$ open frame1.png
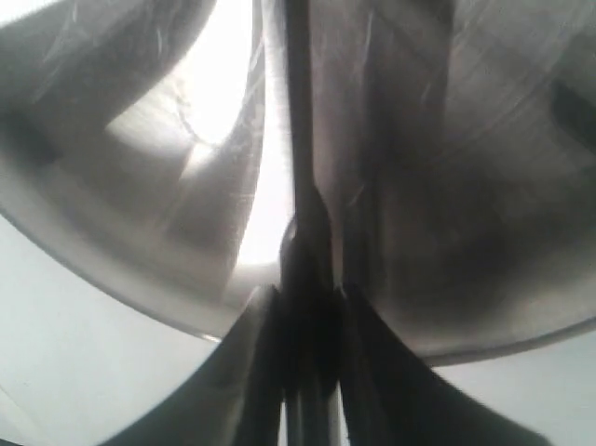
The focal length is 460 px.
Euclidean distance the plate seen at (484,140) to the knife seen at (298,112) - 4.8cm
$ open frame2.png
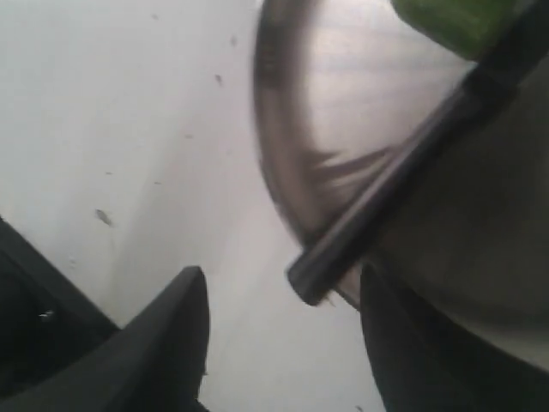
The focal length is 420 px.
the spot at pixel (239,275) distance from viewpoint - 25.3cm
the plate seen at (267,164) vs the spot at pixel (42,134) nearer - the plate seen at (267,164)
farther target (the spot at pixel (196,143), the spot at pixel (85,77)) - the spot at pixel (85,77)
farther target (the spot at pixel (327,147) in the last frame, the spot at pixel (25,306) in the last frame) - the spot at pixel (25,306) in the last frame
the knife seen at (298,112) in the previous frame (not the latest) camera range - 12.6cm
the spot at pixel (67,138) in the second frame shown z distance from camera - 31.6cm
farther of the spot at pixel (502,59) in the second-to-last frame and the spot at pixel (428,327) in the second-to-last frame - the spot at pixel (428,327) in the second-to-last frame
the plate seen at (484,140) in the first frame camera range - 11.4cm
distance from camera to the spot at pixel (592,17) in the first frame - 9.6cm
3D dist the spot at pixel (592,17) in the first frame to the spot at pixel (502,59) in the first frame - 1.8cm
